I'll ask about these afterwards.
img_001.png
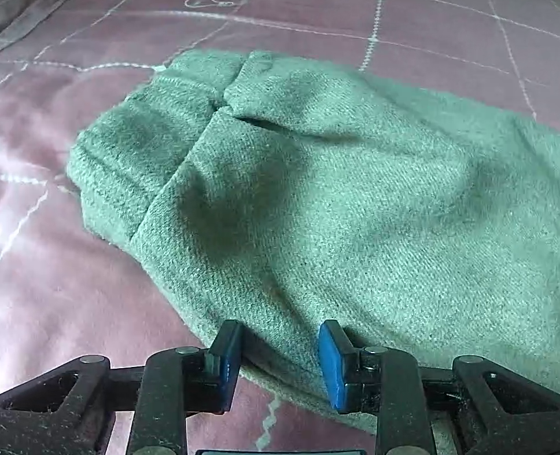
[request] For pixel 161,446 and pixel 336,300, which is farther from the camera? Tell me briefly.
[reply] Between pixel 161,446 and pixel 336,300, the object deeper in the scene is pixel 336,300.
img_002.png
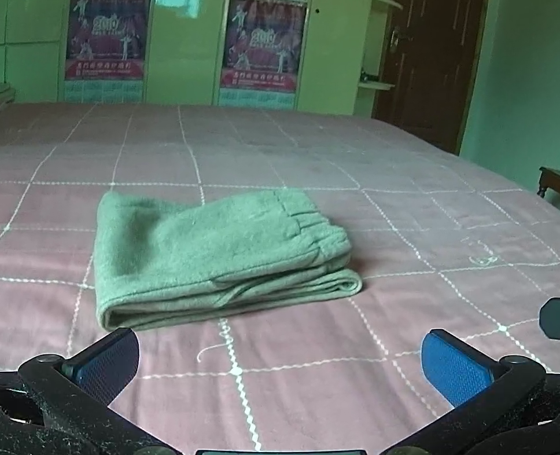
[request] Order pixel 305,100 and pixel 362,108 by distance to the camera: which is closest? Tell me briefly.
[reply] Weighing pixel 305,100 against pixel 362,108 for camera distance, the nearer is pixel 305,100.
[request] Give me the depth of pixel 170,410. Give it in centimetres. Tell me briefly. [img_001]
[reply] Seen from the camera, pixel 170,410 lies at a depth of 7.5 centimeters.
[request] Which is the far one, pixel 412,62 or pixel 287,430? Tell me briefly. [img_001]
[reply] Between pixel 287,430 and pixel 412,62, the one that lies farther from the camera is pixel 412,62.
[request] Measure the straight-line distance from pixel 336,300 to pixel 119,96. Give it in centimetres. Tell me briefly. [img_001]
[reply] The segment joining pixel 336,300 and pixel 119,96 has a length of 23.1 centimeters.
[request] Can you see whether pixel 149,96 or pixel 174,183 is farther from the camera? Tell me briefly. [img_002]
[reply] For pixel 149,96 versus pixel 174,183, the deeper object is pixel 149,96.
